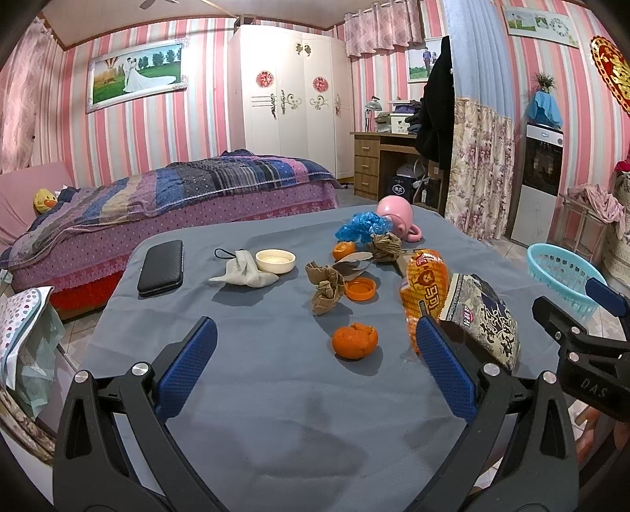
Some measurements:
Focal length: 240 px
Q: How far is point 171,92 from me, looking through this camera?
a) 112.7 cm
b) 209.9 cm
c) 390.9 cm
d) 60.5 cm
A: b) 209.9 cm
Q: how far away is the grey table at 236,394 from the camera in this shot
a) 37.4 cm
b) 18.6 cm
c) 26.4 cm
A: b) 18.6 cm
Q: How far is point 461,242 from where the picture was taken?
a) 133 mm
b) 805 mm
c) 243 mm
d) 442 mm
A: d) 442 mm
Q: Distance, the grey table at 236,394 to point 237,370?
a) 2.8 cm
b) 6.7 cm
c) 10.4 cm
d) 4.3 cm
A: a) 2.8 cm
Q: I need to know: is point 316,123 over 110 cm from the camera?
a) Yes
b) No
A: a) Yes
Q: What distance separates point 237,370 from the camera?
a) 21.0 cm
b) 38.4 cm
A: a) 21.0 cm
